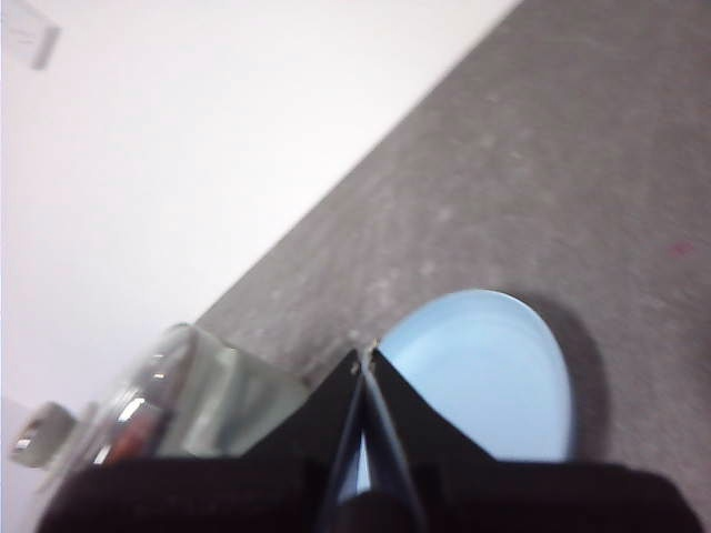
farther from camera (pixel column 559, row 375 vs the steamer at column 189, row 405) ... the steamer at column 189, row 405
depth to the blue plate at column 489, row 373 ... 31.3 cm
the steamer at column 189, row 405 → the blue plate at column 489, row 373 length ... 19.2 cm
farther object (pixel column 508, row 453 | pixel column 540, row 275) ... pixel column 540, row 275
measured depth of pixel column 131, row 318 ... 113.3 cm
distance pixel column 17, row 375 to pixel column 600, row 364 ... 143.5 cm
